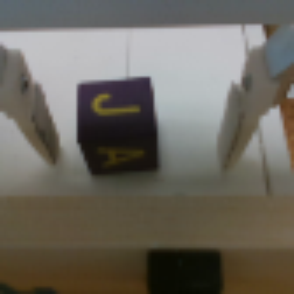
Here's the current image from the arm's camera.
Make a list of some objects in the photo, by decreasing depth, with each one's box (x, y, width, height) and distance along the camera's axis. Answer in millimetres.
- purple letter cube: [77, 77, 81, 98]; 164 mm
- black block: [147, 248, 77, 46]; 99 mm

